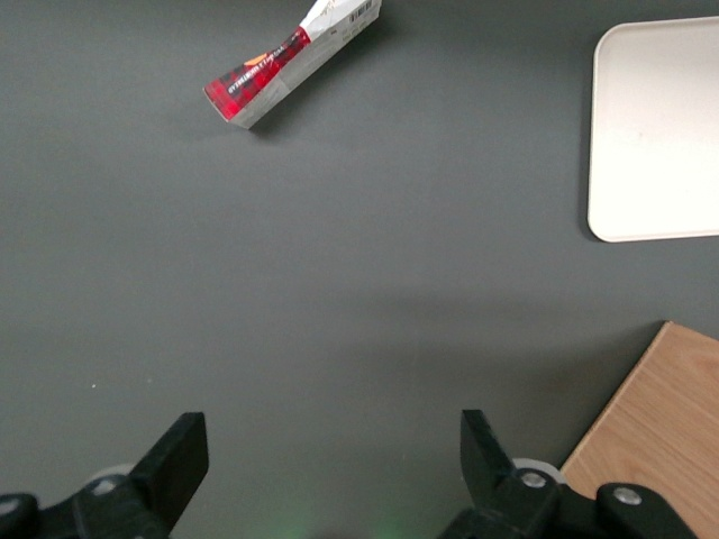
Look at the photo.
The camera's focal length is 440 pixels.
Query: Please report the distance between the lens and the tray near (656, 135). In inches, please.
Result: 21.9
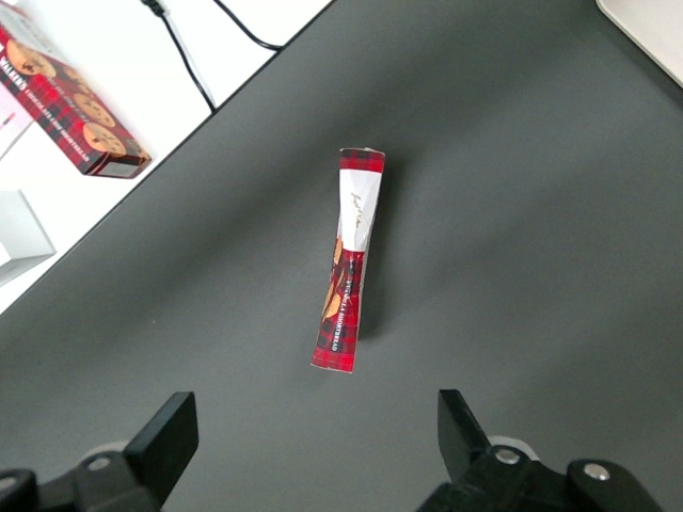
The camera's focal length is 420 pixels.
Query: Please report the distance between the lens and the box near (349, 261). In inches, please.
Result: 14.8
